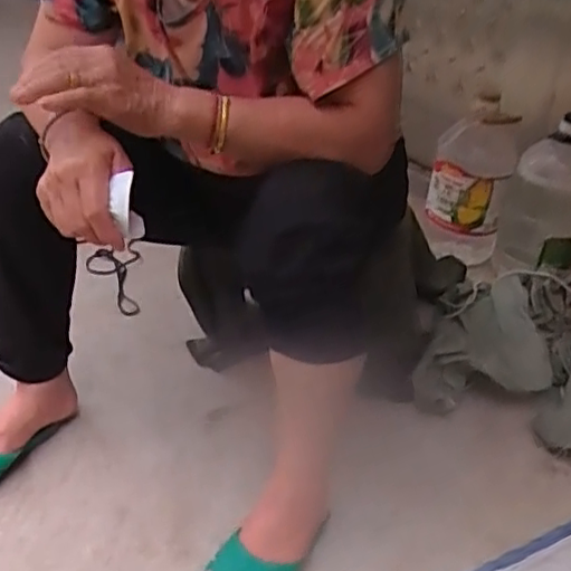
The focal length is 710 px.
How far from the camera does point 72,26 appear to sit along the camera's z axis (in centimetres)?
84.5

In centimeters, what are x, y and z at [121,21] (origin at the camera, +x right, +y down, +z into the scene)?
(-20.0, -32.1, 87.4)

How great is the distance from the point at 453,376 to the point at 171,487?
46.1cm

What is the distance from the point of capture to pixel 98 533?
2.962 ft

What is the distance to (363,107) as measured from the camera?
0.737 meters

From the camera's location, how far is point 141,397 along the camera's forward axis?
1150 mm

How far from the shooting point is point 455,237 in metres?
1.508

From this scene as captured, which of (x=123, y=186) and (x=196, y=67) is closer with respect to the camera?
(x=123, y=186)

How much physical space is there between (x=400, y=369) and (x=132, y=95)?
2.422ft

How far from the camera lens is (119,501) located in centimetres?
95.1

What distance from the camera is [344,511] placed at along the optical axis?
0.909 m

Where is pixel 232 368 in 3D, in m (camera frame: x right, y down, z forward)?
(-0.088, 0.139, 1.188)

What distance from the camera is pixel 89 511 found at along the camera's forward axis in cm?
93.3

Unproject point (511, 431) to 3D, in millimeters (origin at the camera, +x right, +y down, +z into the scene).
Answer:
(342, 222, 1088)

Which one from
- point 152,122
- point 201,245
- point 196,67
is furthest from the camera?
point 201,245

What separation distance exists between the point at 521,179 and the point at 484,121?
13.2 cm

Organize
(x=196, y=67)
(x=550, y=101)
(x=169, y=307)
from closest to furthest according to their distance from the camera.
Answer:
(x=196, y=67) → (x=169, y=307) → (x=550, y=101)

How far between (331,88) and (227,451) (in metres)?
0.530

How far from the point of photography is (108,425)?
1.099 meters

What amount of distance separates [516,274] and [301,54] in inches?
27.52

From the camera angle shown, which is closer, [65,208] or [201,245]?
[65,208]

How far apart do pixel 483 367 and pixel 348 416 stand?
0.248m

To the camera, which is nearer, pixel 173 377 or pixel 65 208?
pixel 65 208
